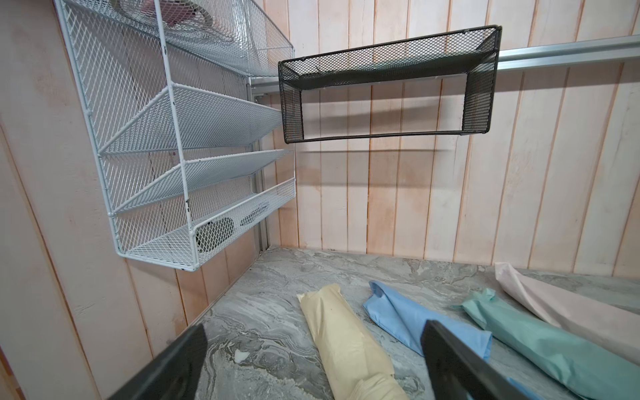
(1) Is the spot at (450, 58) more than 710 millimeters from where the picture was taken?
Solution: Nope.
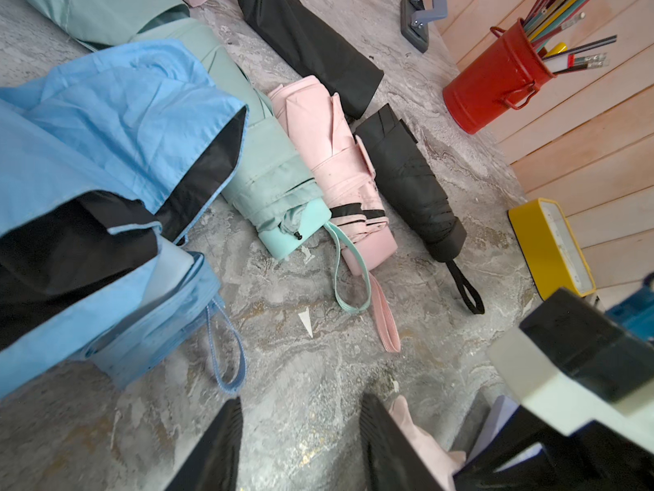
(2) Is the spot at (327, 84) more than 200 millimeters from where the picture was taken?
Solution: Yep.
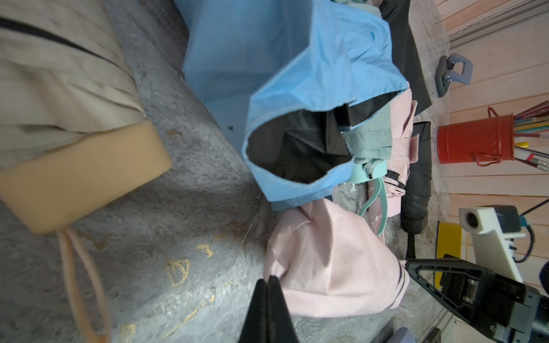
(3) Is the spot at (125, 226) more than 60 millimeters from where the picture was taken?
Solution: Yep.
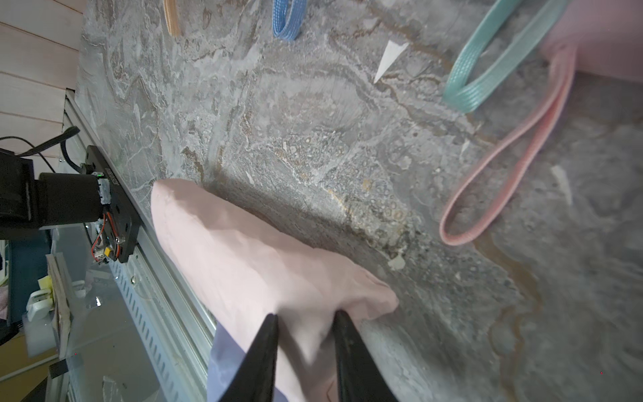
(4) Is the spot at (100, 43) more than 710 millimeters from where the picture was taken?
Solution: Nope.
